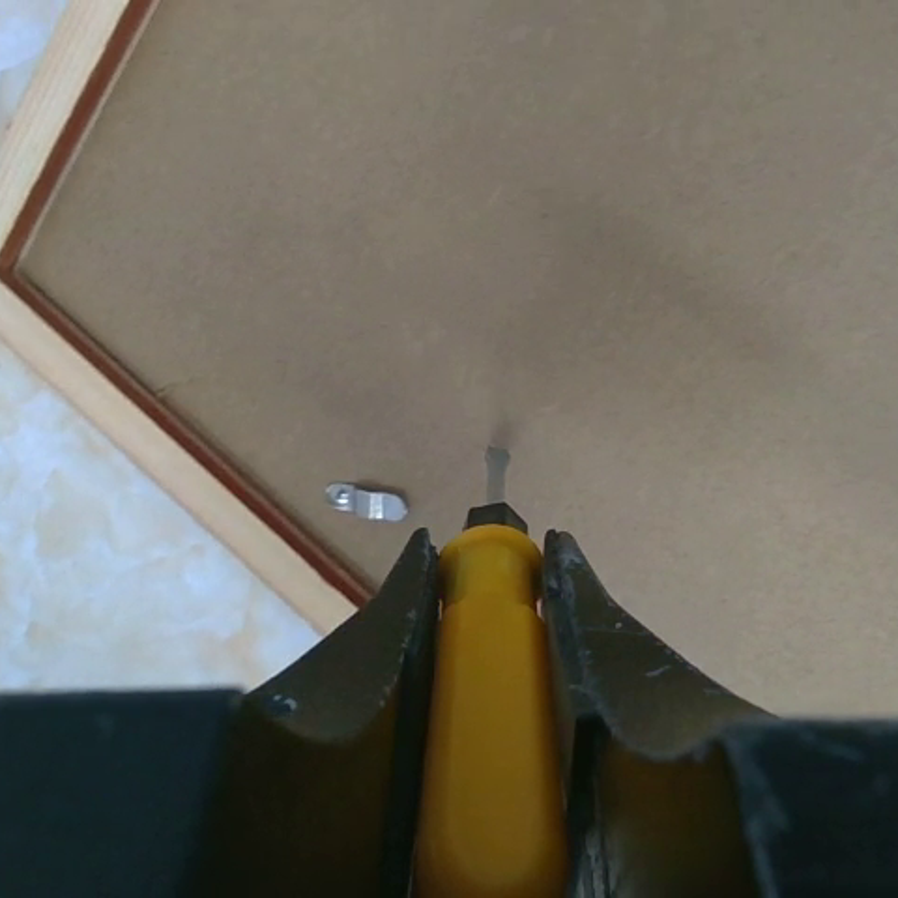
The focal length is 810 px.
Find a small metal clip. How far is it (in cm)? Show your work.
Position in the image: (371, 504)
Opposite edges: (327, 494), (407, 512)
Size in the image = √((407 - 327)² + (512 - 494)²) = 82 px
Real size ≈ 2.3 cm
Depth = focal length × real size / size in the image = 810 × 2.3 / 82 = 22.7 cm
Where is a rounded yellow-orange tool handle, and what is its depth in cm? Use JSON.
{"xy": [492, 837], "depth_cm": 8.4}
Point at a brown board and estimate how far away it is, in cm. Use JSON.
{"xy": [812, 260], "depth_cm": 17.5}
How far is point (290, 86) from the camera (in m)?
0.195
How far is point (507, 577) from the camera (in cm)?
12.3
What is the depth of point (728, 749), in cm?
4.2
